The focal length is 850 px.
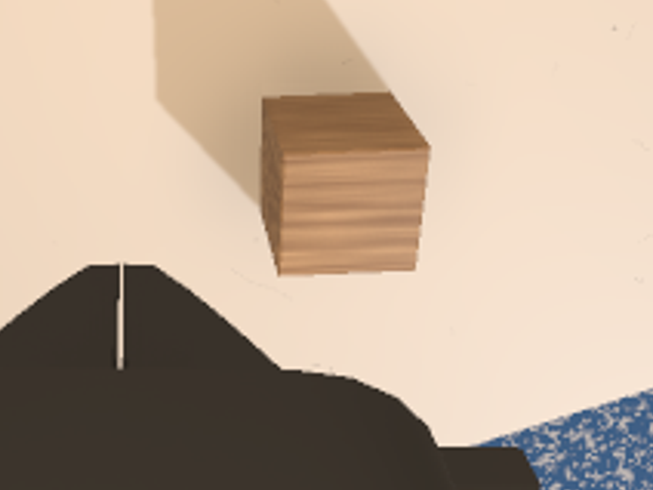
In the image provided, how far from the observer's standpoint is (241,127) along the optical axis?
272 millimetres

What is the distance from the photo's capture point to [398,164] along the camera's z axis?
243mm

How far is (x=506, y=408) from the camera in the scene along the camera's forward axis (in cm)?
36.2

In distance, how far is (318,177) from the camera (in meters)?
0.240

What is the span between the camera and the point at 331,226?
9.85 inches

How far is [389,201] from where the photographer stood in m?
0.249

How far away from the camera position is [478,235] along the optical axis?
0.314m

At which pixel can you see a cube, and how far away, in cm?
(340, 183), 24.3 cm
